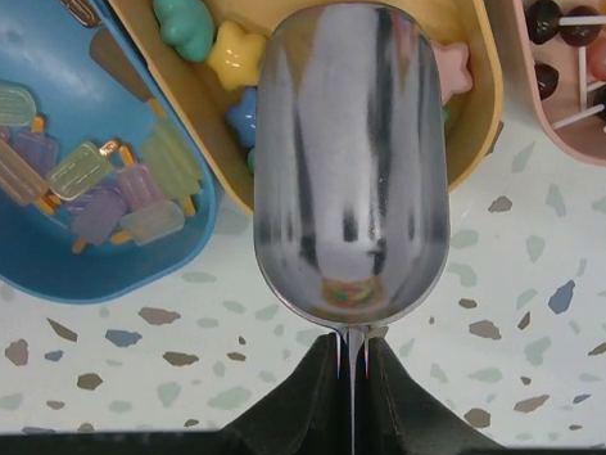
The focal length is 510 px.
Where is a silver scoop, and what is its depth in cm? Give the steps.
Position in the image: (351, 162)
Opposite edges: (351, 3), (351, 382)
Size in the image = 382 - 3 = 379 px
Physical size ≈ 8.7 cm
Distance from the camera = focal length · physical size / size in the image = 510 · 8.7 / 379 = 11.7 cm
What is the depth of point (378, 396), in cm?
9.5
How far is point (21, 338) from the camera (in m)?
0.27
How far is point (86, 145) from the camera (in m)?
0.20
